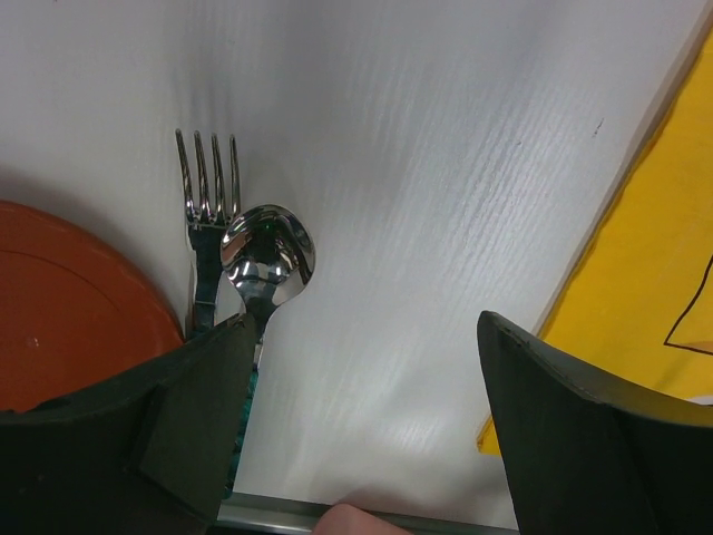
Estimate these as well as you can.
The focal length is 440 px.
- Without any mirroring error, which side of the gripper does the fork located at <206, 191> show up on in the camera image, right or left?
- left
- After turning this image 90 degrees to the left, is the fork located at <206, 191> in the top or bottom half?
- bottom
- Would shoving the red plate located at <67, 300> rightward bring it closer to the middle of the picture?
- yes
